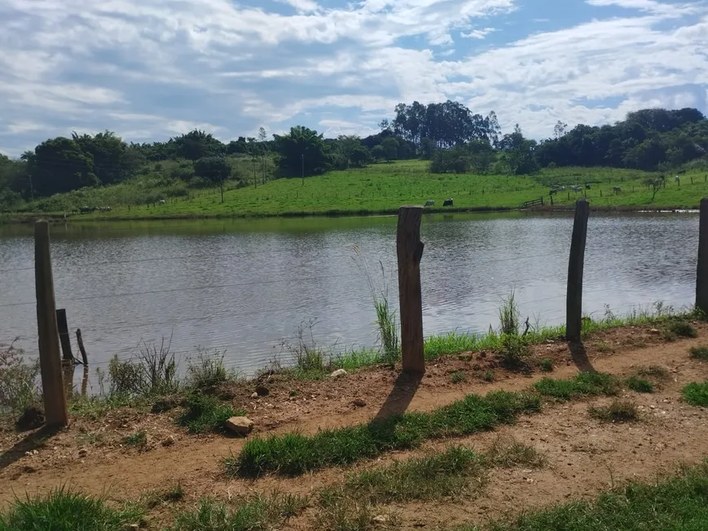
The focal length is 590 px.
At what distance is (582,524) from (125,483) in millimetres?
3326

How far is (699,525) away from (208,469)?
348 cm

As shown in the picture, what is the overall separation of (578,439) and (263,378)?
3741 millimetres

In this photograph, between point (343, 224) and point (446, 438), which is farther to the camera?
point (343, 224)

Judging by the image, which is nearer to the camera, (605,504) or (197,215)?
(605,504)

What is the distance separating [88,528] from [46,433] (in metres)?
2.25

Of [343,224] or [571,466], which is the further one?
[343,224]

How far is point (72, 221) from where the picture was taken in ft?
183

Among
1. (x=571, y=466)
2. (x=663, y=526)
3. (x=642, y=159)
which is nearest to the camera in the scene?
(x=663, y=526)

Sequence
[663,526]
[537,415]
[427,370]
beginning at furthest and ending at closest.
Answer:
1. [427,370]
2. [537,415]
3. [663,526]

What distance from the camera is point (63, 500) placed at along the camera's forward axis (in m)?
3.77

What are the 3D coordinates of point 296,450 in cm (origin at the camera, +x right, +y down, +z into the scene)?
(-47, 151, 479)

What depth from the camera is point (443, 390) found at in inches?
257

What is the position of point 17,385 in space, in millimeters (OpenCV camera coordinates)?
(-4830, 1725, 8433)

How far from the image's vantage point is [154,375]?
8135 millimetres

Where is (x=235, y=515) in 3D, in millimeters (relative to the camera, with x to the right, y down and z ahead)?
(-784, 1650, 3870)

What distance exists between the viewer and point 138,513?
13.1 feet

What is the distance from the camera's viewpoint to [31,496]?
14.3ft

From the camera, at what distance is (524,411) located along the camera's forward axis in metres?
5.81

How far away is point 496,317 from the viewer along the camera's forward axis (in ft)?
45.4

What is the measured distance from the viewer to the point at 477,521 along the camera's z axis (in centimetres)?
388

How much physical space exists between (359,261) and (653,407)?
688 inches

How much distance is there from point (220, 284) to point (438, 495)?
16489 millimetres
